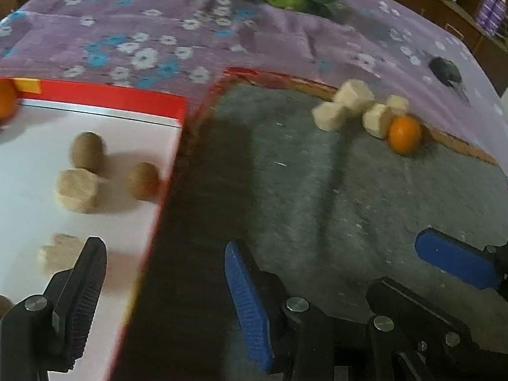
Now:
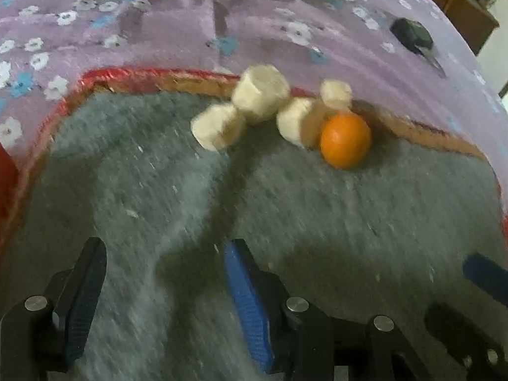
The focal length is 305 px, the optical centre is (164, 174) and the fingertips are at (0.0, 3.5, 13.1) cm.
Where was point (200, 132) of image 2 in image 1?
[319, 117]
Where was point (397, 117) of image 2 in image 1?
[435, 128]
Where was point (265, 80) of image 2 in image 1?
[359, 89]
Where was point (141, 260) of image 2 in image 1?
[290, 194]
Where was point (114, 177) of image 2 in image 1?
[264, 140]
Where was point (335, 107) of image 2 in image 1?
[397, 113]
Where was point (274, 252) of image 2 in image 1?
[368, 200]
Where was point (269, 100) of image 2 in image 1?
[362, 101]
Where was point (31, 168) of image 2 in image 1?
[200, 127]
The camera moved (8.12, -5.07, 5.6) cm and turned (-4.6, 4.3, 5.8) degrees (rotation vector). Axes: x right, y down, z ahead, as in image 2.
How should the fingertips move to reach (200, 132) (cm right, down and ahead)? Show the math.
Same point in image 1: (319, 117)
Lens distortion: too large to triangulate
Depth ≈ 16.1 cm
Right of the camera = (x − centre x) × depth ÷ focal length = (200 − 164) × 16.1 ÷ 305 = 1.9 cm
Down from the camera = (y − centre y) × depth ÷ focal length = (132 − 174) × 16.1 ÷ 305 = -2.2 cm
From the fingertips = (right, down, depth) − fingertips = (1.9, -2.2, 16.1) − (0.0, 3.5, 13.1) = (1.9, -5.7, 3.0) cm
Between the fingers? no
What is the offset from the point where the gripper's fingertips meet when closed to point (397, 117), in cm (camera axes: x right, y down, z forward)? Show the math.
Same point in image 1: (435, 128)
Lens distortion: too large to triangulate
Depth ≈ 18.4 cm
Right of the camera ≈ 18.1 cm
Down from the camera ≈ -4.4 cm
From the fingertips = (right, down, depth) − fingertips = (18.1, -4.4, 18.4) − (0.0, 3.5, 13.1) = (18.1, -7.9, 5.3) cm
Between the fingers? no
